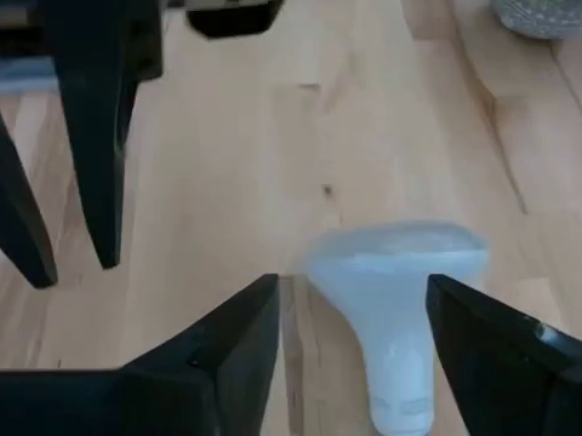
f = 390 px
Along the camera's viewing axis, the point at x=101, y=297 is 9.3 in out.
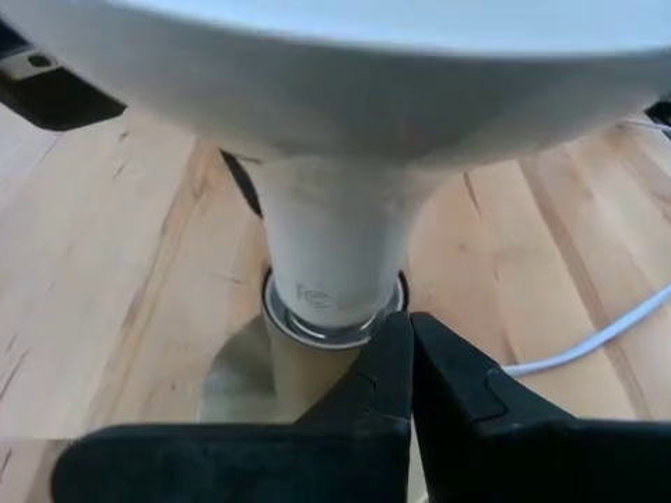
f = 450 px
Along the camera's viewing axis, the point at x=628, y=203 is 11.0 in out.
